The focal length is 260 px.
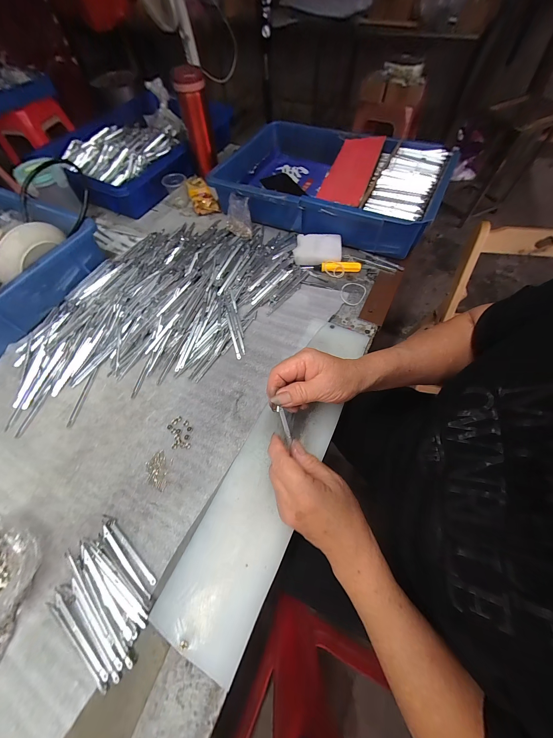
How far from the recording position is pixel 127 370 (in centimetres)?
38.4

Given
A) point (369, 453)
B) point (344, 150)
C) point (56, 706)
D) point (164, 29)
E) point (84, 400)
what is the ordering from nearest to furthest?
1. point (56, 706)
2. point (84, 400)
3. point (369, 453)
4. point (344, 150)
5. point (164, 29)

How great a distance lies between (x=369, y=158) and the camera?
1.743 ft

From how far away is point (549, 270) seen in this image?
1.168m

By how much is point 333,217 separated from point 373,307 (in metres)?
0.176

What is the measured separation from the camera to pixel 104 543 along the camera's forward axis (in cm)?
27.7

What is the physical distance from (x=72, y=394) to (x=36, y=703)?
304 millimetres

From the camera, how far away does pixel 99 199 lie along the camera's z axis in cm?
54.8

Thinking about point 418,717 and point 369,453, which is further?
point 369,453

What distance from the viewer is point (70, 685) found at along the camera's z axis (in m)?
0.229

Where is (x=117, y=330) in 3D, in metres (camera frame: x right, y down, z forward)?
(-0.244, -0.060, 0.398)

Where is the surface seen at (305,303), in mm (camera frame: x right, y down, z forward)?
(49, -109, 431)

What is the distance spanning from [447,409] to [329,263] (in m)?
0.310

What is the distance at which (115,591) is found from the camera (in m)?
0.255

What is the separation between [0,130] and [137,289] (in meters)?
1.734

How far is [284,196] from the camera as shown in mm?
455

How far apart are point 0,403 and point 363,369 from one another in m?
0.491

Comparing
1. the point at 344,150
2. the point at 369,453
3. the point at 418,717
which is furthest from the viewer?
the point at 344,150

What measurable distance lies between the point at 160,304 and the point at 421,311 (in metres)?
1.128

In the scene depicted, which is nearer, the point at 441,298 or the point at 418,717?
the point at 418,717

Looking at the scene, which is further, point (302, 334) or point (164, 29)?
point (164, 29)

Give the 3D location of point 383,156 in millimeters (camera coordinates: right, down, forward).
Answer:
(220, -437, 532)

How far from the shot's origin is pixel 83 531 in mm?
286
